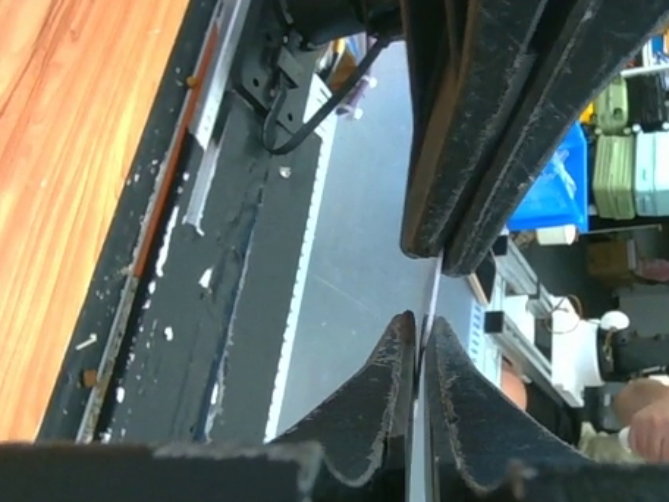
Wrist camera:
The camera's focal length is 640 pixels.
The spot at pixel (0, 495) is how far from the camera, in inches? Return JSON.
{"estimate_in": 1.4}
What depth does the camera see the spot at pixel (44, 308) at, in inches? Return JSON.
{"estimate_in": 12.2}
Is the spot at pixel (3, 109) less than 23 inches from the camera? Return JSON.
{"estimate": true}
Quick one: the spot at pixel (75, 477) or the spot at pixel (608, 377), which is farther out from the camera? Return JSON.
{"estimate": "spot at pixel (608, 377)"}
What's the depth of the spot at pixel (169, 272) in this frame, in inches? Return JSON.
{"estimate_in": 14.7}
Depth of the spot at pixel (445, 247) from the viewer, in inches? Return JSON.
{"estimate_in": 4.9}
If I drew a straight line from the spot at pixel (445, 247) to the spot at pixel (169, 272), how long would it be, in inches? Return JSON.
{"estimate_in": 10.8}
